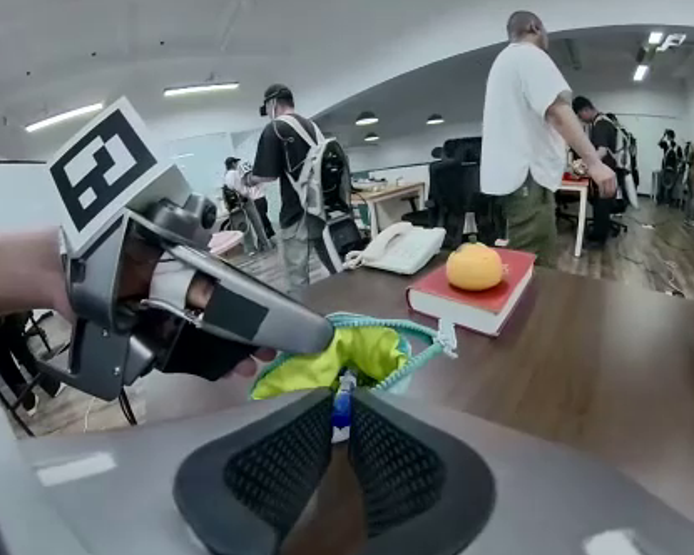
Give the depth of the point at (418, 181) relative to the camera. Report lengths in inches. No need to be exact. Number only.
111
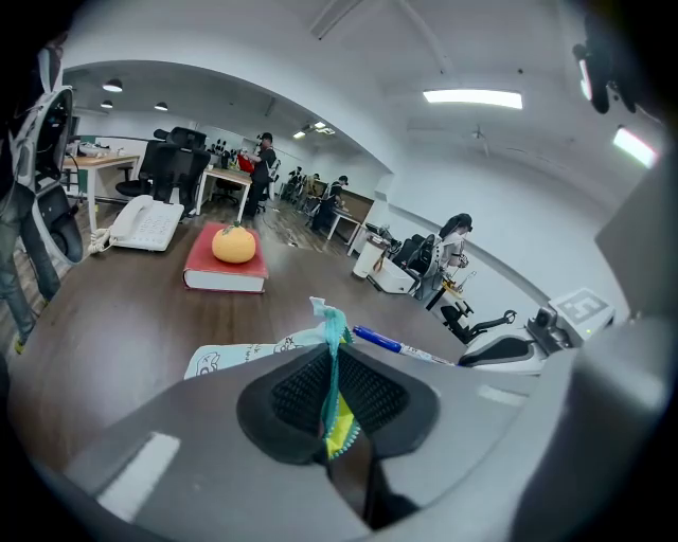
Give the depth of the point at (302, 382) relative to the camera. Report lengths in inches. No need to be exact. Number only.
3
